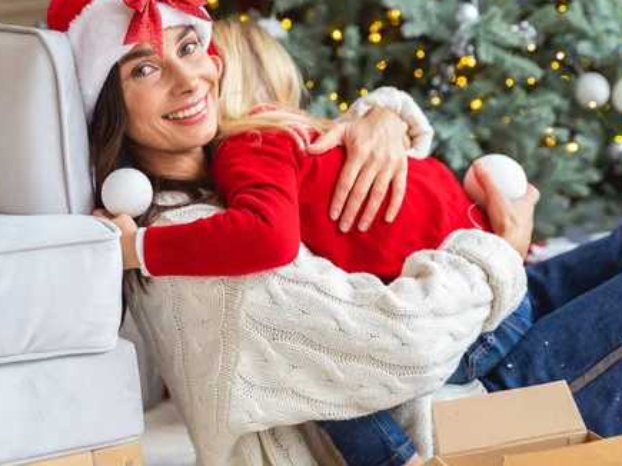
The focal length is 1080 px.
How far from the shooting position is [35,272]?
1.23 meters

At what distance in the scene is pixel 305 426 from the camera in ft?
4.64

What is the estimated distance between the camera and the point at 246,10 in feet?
8.73

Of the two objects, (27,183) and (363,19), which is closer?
(27,183)

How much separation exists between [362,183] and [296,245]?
0.18 meters

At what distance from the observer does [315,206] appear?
4.73 ft

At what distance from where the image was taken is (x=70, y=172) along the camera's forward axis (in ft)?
4.48

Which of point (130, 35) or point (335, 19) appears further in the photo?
point (335, 19)

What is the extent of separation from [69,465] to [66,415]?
0.06 meters

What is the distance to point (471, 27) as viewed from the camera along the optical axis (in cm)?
229

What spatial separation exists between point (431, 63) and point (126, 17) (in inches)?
48.4

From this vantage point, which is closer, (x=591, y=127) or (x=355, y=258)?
(x=355, y=258)

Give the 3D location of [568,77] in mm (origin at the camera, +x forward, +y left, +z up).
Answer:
(2567, -617, 372)

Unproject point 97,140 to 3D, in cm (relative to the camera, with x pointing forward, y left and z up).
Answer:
(145, 29, 12)

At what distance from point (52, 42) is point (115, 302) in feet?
1.14

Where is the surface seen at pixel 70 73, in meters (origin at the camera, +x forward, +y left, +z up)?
(1.37, 0.30, 0.20)

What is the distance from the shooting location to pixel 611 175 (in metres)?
2.79

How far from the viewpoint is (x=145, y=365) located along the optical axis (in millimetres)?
2222

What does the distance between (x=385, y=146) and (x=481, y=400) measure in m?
0.48

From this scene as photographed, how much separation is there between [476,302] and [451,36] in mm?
1140

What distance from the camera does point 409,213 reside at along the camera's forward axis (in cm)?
148
